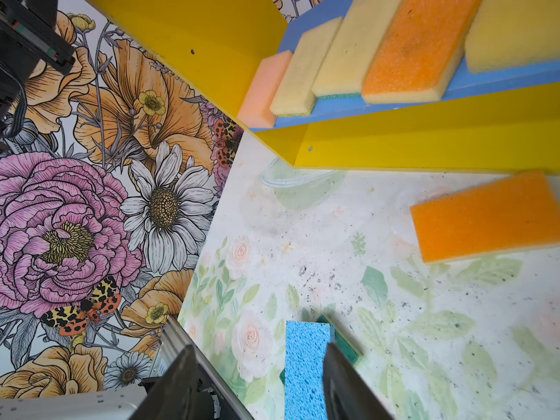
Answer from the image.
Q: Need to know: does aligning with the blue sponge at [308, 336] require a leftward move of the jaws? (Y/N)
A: N.
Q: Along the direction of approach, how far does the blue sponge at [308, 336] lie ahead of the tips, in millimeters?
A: About 167mm.
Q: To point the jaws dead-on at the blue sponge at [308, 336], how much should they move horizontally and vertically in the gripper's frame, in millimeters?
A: Right by 73mm, down by 196mm.
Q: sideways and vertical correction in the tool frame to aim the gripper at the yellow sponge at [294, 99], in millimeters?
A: Right by 51mm, up by 83mm.
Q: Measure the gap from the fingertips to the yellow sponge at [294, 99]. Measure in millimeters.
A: About 297mm.
